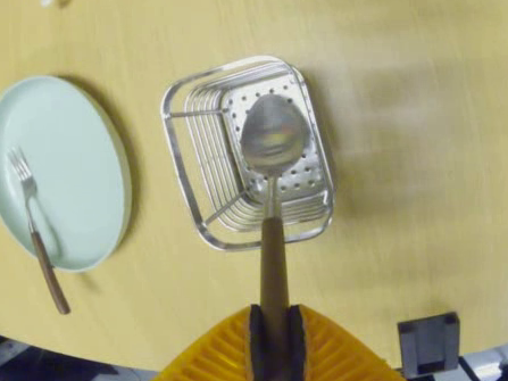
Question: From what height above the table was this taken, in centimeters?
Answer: 25

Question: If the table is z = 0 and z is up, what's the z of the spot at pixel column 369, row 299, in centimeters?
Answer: 0

